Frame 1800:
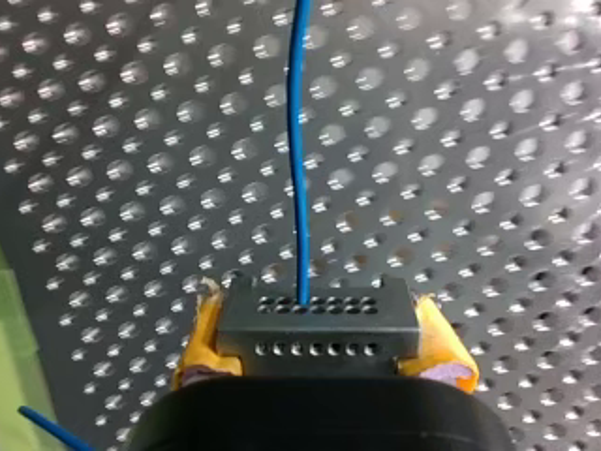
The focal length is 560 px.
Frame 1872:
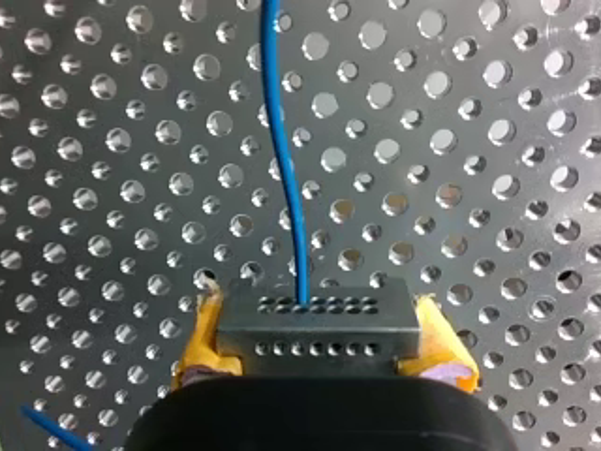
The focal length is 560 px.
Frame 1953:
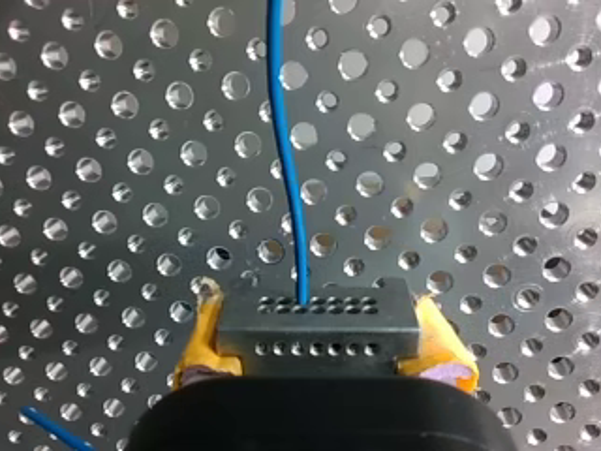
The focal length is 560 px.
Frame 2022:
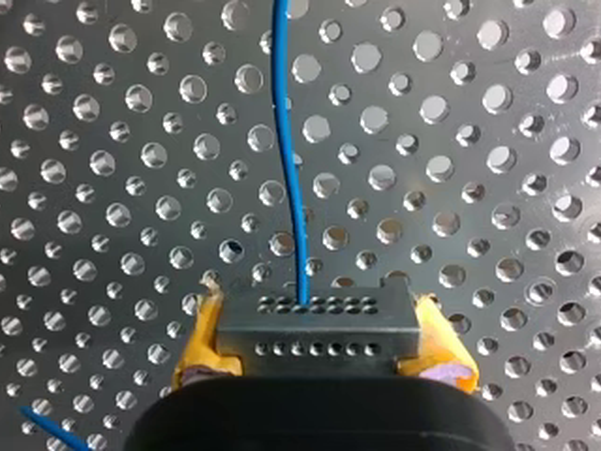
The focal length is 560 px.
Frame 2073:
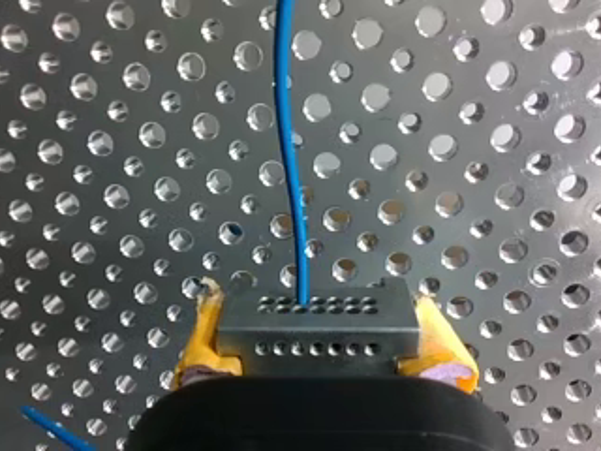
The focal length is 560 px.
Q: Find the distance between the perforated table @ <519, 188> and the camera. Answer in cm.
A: 19.3 centimeters.
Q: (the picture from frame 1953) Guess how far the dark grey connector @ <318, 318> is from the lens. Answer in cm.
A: 11.3 centimeters.
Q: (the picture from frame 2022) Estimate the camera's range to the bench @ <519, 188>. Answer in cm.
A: 19.3 centimeters.
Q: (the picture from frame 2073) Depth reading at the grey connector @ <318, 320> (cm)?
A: 11.6 centimeters.
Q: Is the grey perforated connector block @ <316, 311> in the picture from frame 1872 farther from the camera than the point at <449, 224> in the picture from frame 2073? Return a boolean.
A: False
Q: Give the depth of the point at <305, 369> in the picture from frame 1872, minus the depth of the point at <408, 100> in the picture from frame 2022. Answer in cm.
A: -7.3 centimeters.
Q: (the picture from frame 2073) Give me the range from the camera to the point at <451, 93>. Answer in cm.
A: 18.6 centimeters.
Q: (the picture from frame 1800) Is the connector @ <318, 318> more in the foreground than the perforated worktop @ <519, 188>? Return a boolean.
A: True
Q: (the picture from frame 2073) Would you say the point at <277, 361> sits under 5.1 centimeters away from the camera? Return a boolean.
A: False
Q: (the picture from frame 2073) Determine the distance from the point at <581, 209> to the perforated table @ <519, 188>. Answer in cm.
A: 2.2 centimeters.
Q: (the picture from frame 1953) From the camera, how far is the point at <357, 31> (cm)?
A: 18.4 centimeters.
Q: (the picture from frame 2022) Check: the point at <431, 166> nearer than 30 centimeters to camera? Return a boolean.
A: True
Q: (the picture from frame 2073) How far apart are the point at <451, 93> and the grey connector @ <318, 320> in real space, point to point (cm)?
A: 10.4 centimeters.
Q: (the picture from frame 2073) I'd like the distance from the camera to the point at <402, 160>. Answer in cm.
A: 19.5 centimeters.
